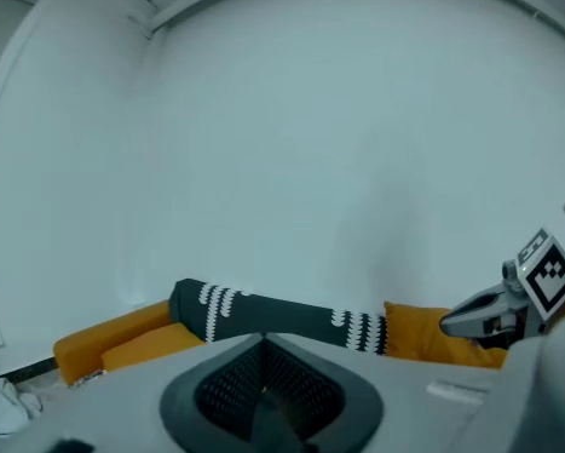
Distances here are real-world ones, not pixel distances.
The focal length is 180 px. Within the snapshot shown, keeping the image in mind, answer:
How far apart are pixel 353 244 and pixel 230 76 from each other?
0.997 metres

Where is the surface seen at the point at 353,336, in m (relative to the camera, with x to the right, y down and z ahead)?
(0.257, 0.370, 0.555)

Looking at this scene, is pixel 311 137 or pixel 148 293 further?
pixel 148 293

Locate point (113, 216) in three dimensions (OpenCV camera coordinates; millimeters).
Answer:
(-1121, -100, 928)

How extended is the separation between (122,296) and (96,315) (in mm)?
232

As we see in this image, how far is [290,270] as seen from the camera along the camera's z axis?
27.64 inches

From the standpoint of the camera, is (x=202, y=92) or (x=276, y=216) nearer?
(x=276, y=216)

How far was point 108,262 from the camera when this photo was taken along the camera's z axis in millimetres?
873

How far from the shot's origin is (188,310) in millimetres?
732

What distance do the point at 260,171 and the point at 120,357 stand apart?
2.881 feet

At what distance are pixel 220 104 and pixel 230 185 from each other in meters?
0.444

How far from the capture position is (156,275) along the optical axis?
92.2 cm

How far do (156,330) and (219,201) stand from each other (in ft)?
2.036

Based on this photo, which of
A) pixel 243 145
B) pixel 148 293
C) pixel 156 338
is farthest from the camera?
pixel 148 293

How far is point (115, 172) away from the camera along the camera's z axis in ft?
3.070

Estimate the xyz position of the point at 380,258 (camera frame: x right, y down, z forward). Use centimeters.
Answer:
(34.8, 10.7, 61.2)

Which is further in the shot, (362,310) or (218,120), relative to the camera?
(218,120)

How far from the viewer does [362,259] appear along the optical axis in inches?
24.82

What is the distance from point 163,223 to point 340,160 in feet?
3.088

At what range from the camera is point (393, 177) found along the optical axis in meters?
0.606

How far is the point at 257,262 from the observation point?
29.26 inches

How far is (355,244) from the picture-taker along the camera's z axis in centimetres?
63.9

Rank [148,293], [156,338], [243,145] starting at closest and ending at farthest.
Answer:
[156,338], [243,145], [148,293]
